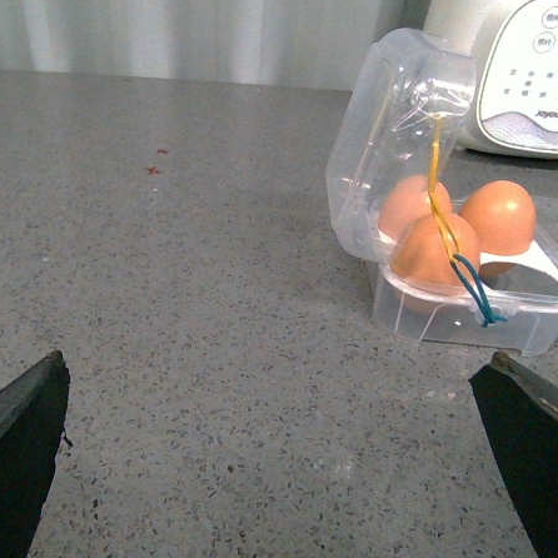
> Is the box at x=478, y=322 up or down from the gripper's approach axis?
down
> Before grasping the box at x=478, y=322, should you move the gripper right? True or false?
true
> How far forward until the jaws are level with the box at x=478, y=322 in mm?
~113 millimeters
